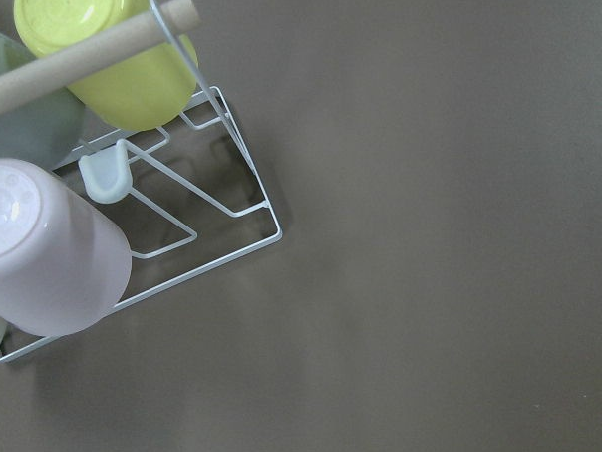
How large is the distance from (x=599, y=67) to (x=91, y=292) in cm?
38.9

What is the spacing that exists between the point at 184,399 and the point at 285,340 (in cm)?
8.1

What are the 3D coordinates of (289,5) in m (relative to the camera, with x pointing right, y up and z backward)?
(-0.010, 0.185, -0.389)

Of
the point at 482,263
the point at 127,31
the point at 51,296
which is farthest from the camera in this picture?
the point at 482,263

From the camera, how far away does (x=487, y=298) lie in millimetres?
323

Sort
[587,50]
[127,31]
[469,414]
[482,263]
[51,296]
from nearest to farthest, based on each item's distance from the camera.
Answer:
[127,31] → [51,296] → [469,414] → [482,263] → [587,50]

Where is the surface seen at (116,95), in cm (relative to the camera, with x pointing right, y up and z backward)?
(-10.1, 7.1, -25.5)

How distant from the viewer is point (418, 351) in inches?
12.61

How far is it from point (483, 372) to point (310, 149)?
203 millimetres

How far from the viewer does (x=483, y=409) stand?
0.308 meters

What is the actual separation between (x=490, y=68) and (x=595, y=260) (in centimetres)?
16.4

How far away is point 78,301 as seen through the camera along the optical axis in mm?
234

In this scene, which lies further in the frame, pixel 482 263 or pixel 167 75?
pixel 482 263

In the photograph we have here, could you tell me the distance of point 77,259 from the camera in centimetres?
22.2

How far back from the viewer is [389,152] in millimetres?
353

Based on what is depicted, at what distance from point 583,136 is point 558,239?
8.3cm

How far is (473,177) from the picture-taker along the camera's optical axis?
1.126 feet

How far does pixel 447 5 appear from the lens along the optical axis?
14.79 inches

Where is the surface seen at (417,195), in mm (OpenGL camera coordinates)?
(87, 23, -344)

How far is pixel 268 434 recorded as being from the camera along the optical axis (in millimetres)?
317

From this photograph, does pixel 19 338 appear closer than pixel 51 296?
No

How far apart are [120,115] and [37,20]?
0.219 feet
